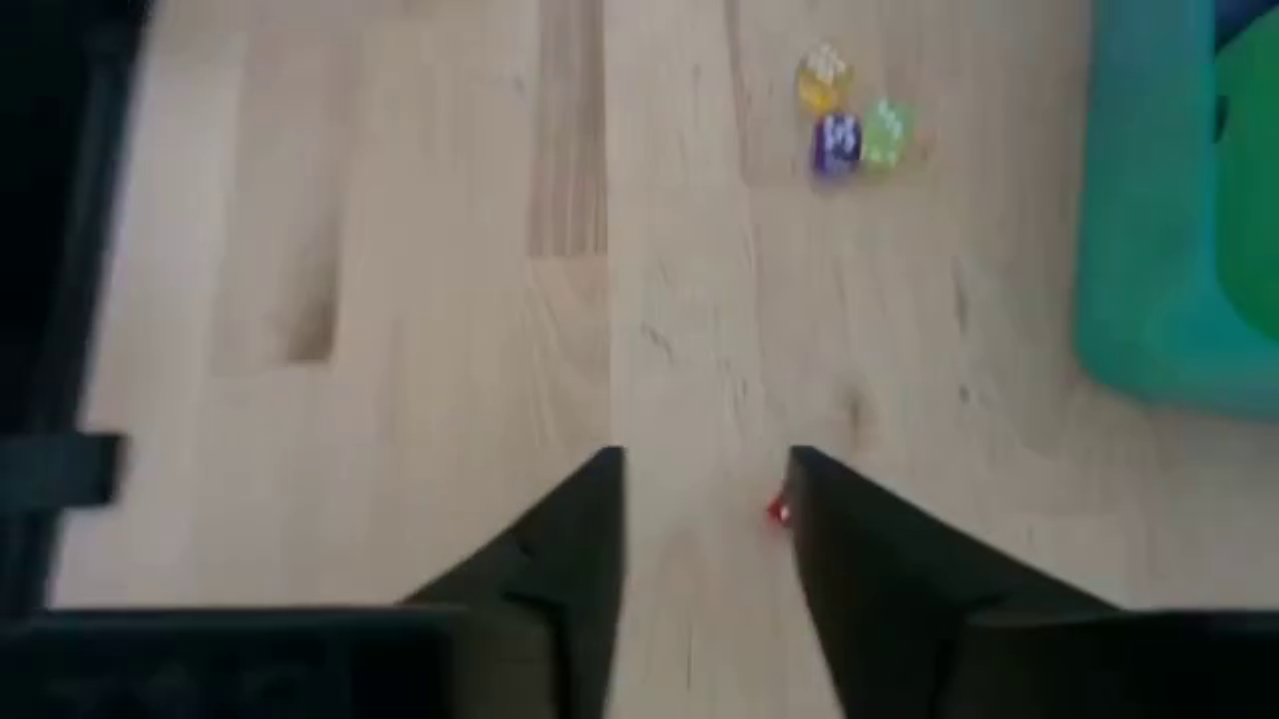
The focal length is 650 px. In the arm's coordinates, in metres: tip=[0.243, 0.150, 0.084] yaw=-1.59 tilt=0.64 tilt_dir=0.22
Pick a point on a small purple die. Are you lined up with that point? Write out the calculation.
Small purple die: at (836, 132)
Spot straight below the gripper: (729, 496)
Error right in the picture ≈ 0.038 m
Error up in the picture ≈ 0.112 m
Picture right, in the arm's axes = (cos(yaw), sin(yaw)) = (cos(-1.59), sin(-1.59)) = (-0.019, -1.000)
Picture up, in the arm's axes = (-sin(yaw), cos(yaw)) = (1.000, -0.019)
Move = error right · picture right + error up · picture up = 0.038 · (-0.019, -1.000) + 0.112 · (1.000, -0.019) = (0.111, -0.040) m
New position = tip + move = (0.243, 0.150) + (0.111, -0.040) = (0.354, 0.110) m
Length of the move = √(0.111² + (-0.040)²) = 0.118 m
Lined up (within 0.02 m)? 0.118 ≥ 0.02, so no
